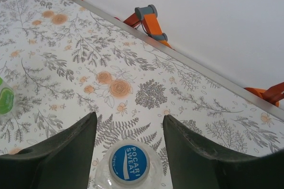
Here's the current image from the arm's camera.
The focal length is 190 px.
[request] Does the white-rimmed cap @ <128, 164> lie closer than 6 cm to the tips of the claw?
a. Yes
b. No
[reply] a
